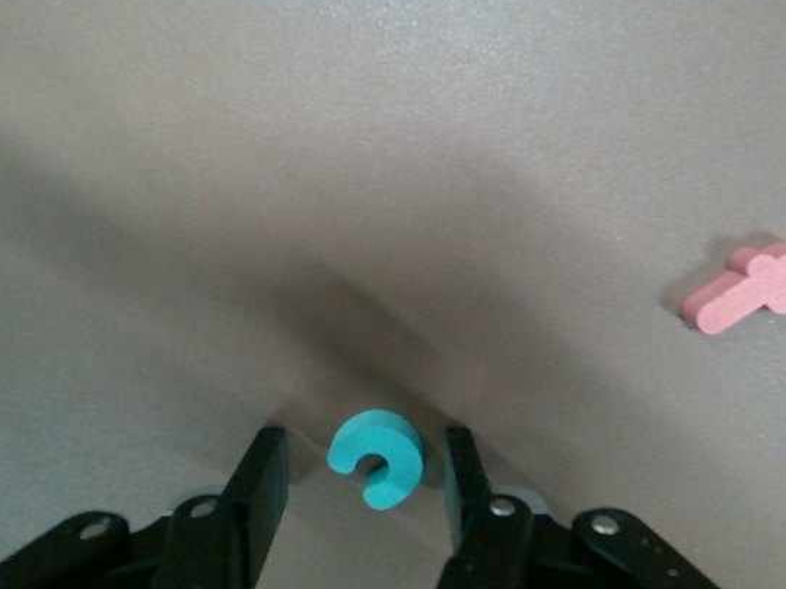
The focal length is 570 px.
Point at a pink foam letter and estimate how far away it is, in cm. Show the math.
Pixel: (757, 286)
Edge pixels: (742, 247), (760, 308)
Apparent size = sqrt((760 - 742)^2 + (308 - 247)^2) = 64 px
Actual size: about 1.5 cm
Distance = focal length * actual size / apparent size = 570 * 1.5 / 64 = 13.4 cm
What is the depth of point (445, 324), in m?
0.143
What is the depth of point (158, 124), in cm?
13.4
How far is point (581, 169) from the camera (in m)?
0.134
